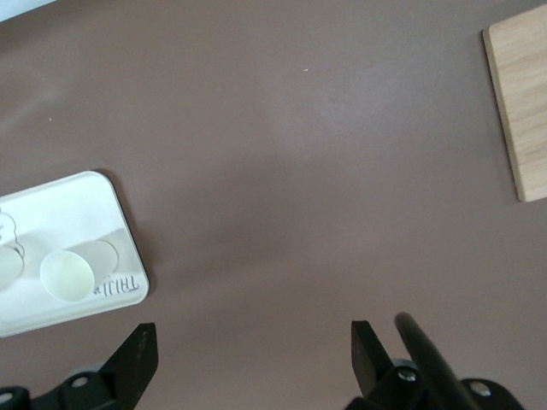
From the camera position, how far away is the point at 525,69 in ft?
1.378

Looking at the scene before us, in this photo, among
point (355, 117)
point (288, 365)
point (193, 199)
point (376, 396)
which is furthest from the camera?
point (288, 365)

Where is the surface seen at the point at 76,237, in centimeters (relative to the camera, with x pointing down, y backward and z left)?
(5.0, -52.2, 31.6)

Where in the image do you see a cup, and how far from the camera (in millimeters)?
[67,276], 454 millimeters

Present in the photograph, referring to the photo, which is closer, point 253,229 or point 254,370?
point 253,229

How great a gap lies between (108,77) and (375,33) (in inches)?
14.80

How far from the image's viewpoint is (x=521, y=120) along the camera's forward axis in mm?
432

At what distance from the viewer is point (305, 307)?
521mm

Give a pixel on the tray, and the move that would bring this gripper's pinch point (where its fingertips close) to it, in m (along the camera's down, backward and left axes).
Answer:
(86,205), offset (-0.061, -0.345, 0.281)

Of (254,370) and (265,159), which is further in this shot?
(254,370)

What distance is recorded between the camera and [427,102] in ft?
1.472

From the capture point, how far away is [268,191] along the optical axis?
0.489m

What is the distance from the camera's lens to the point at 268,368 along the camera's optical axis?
1.799ft

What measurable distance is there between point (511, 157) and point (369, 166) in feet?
0.628

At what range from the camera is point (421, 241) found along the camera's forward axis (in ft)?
1.599

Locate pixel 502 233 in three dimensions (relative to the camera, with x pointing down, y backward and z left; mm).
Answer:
(40, -477, -331)

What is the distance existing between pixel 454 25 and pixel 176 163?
0.422 metres

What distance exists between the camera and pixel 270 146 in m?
0.475

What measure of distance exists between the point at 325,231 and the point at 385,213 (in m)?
0.091
